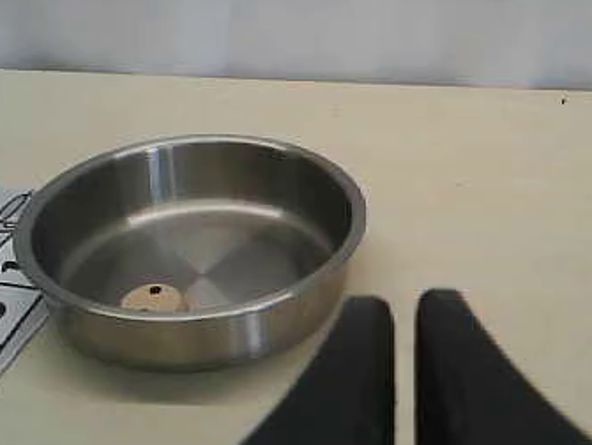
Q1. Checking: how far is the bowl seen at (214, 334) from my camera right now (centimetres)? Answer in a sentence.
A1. The distance between the camera and the bowl seen at (214, 334) comes out to 40.0 centimetres.

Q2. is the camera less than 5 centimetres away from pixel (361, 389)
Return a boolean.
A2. false

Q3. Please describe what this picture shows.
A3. A round metal pan containing a small tan object with a dark spot rests on a pale wooden surface, with two dark gripper fingers visible in the foreground.

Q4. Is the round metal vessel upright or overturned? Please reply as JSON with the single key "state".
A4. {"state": "upright"}

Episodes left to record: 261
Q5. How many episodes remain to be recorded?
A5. There are 261 episodes left to record.

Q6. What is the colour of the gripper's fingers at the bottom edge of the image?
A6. Black

